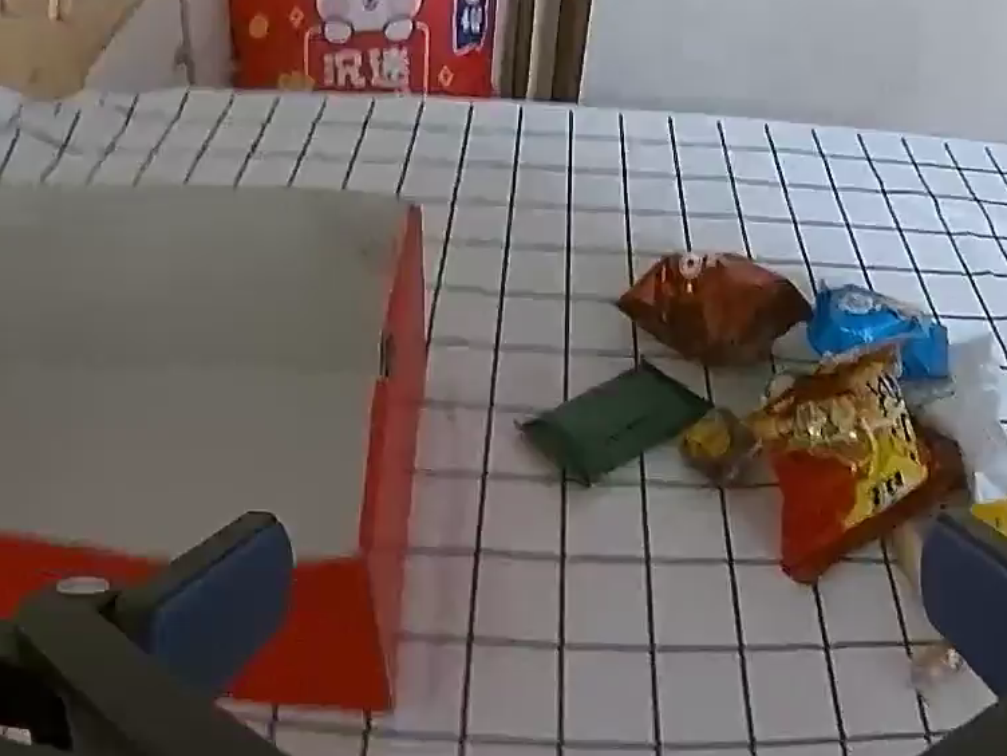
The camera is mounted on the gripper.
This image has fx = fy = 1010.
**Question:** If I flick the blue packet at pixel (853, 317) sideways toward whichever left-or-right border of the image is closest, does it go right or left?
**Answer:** right

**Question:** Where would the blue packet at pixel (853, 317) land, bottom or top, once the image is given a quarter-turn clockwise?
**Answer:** bottom

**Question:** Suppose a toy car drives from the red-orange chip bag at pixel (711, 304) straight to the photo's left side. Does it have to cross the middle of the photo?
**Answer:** yes

